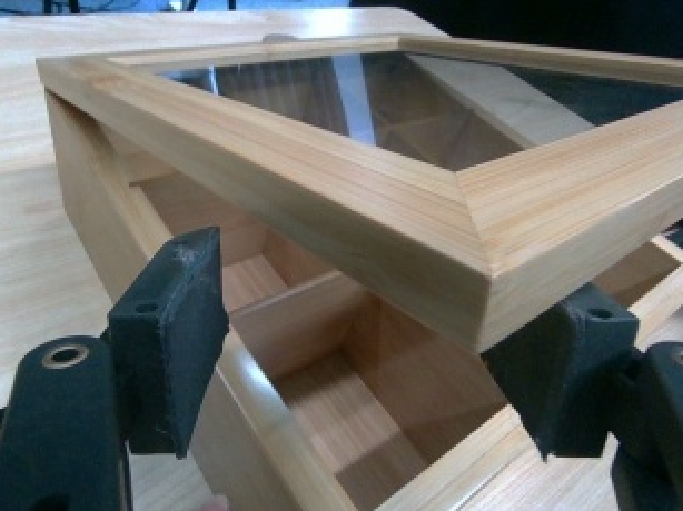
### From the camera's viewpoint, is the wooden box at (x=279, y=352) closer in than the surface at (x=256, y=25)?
yes

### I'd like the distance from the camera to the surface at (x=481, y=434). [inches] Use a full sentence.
The camera sees the surface at (x=481, y=434) at a depth of 5.7 in.

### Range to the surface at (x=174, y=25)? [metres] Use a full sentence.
The z-distance from the camera to the surface at (x=174, y=25) is 0.451 m.

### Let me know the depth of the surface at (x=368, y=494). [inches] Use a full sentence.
The surface at (x=368, y=494) sits 7.5 in from the camera.

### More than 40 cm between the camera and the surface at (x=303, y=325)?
no

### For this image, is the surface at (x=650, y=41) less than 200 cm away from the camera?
yes

